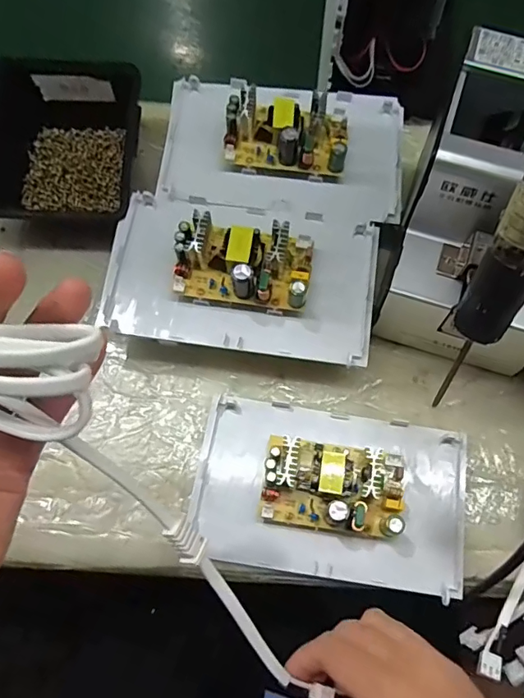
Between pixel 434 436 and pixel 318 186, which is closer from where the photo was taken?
pixel 434 436

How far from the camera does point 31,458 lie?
8.39 inches

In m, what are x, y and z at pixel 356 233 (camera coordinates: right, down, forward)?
(0.076, -0.090, 0.393)

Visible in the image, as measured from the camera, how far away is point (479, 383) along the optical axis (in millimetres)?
394

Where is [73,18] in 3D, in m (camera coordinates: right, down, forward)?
(-0.592, -1.040, 1.671)

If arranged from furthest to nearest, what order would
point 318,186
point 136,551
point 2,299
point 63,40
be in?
point 63,40, point 318,186, point 136,551, point 2,299

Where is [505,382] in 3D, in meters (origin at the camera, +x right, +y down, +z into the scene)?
(0.200, 0.028, 0.393)

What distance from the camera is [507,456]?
0.37 metres

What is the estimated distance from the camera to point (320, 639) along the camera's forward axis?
0.868 ft

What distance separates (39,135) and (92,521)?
342 mm

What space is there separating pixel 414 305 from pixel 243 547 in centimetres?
22.0

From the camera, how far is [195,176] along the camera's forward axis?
417mm

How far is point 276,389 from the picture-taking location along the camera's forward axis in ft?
1.29

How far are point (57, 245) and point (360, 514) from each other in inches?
13.29

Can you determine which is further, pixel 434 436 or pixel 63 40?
pixel 63 40

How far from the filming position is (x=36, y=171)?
17.93 inches

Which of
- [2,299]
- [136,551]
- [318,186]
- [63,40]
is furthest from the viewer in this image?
[63,40]

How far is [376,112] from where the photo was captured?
1.438 feet

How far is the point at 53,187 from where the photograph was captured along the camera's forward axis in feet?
1.48

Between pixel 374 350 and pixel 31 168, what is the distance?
0.34 meters

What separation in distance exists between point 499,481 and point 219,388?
8.91 inches

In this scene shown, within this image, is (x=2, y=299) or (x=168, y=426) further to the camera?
(x=168, y=426)
